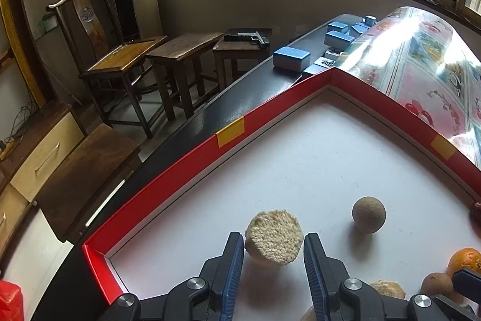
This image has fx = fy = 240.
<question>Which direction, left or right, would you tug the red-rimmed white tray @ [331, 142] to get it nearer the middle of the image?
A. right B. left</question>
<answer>B. left</answer>
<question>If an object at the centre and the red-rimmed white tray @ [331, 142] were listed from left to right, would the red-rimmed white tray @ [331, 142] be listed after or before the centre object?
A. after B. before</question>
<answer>A. after</answer>
